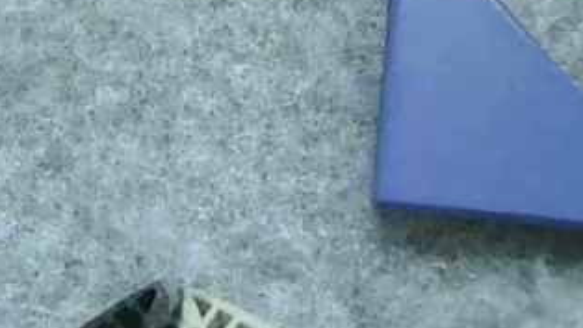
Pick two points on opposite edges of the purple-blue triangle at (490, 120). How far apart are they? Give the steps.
Physical size ≈ 3.2 cm
Edge pixels: (392, 207), (556, 63)
Size in the image = √((556 - 392)² + (207 - 63)²) = 218 px
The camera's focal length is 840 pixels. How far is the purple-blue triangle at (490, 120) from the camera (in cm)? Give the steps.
Distance = focal length × physical size / size in the image = 840 × 3.2 / 218 = 12.3 cm
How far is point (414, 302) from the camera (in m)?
0.131
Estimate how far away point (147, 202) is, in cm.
13.4
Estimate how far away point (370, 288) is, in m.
0.131
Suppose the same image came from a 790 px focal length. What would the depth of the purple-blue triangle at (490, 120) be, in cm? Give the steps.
Distance = focal length × physical size / size in the image = 790 × 3.2 / 218 = 11.6 cm
